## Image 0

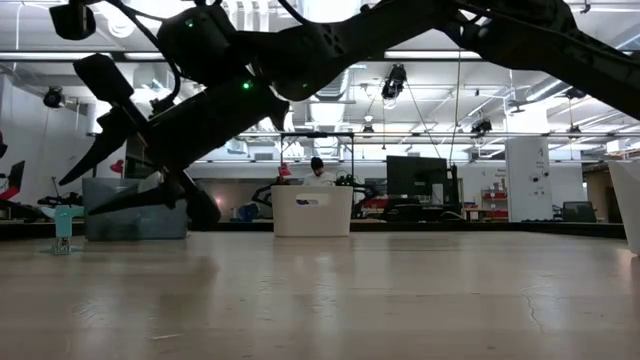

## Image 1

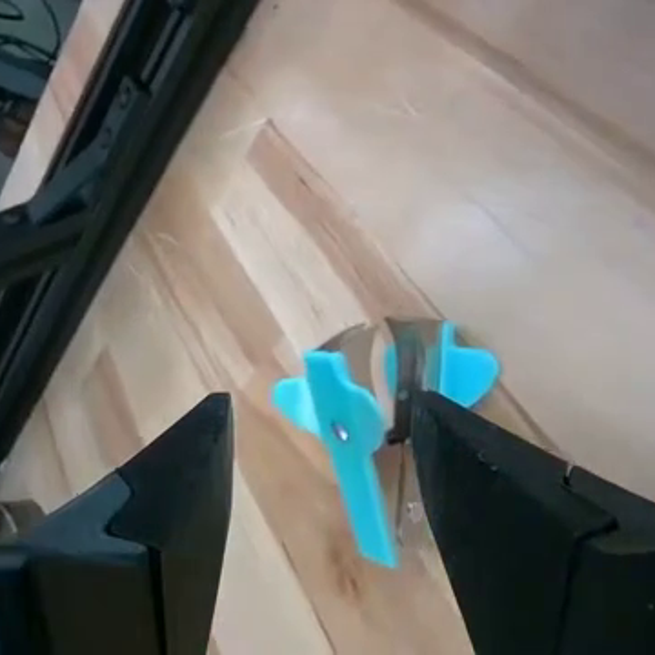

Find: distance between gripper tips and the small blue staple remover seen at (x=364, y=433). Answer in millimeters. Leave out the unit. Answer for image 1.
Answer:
17
